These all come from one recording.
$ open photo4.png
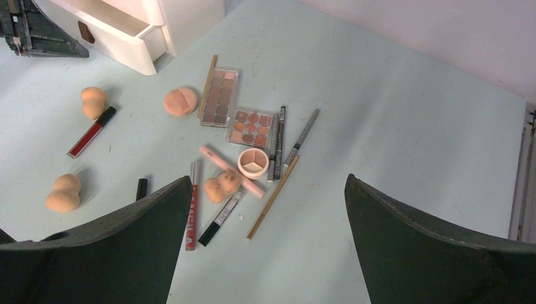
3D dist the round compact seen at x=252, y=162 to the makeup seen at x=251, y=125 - 0.075 metres.
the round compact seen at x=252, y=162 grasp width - 0.050 metres.
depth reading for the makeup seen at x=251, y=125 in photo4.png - 0.473 metres.
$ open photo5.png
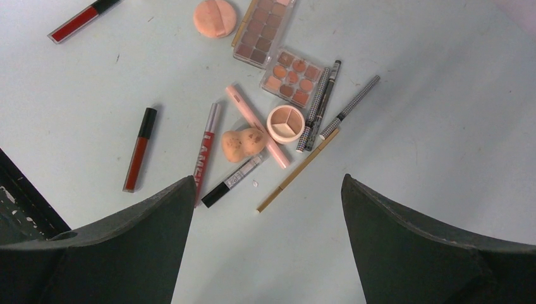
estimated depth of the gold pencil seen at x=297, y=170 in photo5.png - 0.352 metres.
